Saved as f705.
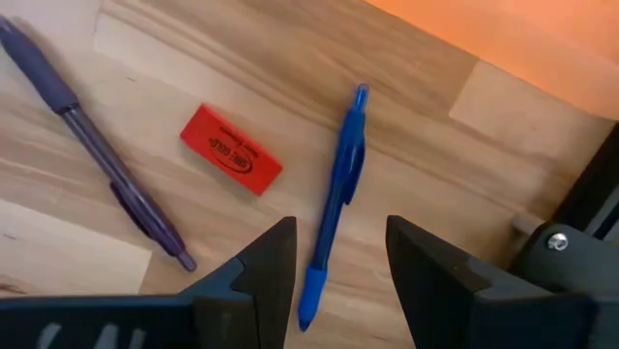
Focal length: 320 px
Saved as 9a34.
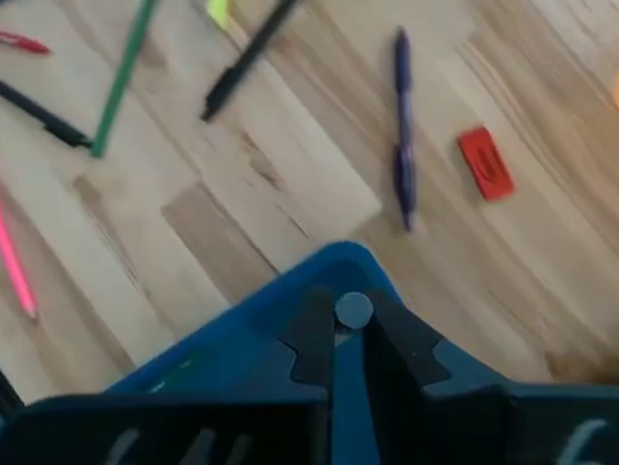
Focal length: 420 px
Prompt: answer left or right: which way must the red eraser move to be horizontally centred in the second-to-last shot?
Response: right

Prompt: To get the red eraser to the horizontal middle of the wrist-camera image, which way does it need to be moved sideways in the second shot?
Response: left

